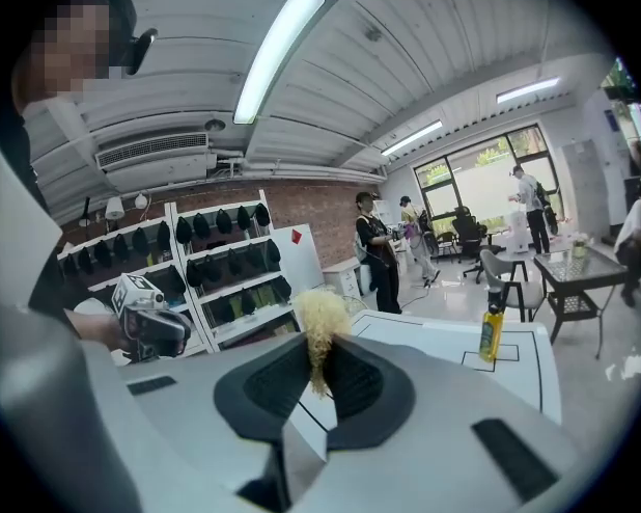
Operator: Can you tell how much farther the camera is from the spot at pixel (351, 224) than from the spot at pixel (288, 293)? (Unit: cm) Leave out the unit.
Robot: 175
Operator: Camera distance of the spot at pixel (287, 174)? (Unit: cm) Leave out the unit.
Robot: 234
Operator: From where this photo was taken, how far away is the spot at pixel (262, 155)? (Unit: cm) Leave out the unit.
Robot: 222
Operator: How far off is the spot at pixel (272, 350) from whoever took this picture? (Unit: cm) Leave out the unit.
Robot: 8
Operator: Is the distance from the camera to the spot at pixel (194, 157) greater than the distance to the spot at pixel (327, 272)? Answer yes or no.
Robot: No.
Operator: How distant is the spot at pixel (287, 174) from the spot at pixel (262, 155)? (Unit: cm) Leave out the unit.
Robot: 55
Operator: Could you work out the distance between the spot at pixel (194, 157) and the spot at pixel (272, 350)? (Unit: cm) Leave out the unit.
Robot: 218
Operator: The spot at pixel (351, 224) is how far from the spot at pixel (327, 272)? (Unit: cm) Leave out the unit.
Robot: 142
